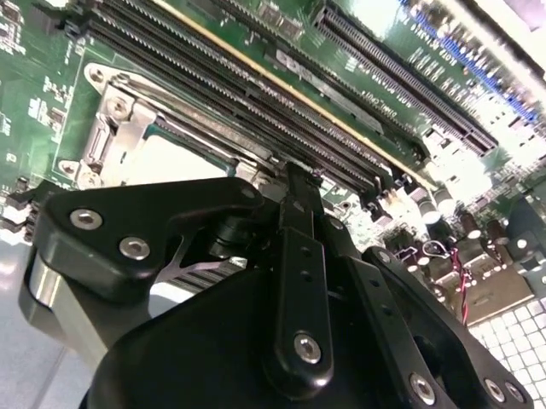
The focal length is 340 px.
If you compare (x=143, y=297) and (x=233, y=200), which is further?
(x=233, y=200)

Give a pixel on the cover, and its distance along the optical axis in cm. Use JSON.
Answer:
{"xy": [109, 137], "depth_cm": 14.6}

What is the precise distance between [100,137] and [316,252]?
0.111m

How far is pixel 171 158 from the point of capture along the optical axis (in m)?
0.149

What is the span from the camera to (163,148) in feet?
0.481

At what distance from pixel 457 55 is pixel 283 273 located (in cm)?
10.2

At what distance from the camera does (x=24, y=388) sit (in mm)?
156

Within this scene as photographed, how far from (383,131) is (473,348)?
3.01 inches

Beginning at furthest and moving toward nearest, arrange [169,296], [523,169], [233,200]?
1. [169,296]
2. [523,169]
3. [233,200]

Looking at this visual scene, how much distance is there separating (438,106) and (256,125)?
0.071 meters

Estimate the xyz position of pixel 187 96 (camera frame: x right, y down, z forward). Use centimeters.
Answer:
(-3.5, -4.3, 13.8)

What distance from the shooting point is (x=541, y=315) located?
5.94 inches

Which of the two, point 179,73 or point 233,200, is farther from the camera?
point 179,73

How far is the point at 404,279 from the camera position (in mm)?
109

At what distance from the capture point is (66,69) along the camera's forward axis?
0.133 meters

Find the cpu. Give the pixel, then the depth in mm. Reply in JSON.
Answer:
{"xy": [171, 157], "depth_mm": 149}

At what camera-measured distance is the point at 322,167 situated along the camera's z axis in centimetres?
15.6

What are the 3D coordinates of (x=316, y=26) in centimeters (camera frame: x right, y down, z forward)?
(1.4, -5.7, 10.9)

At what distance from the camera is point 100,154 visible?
0.153 meters
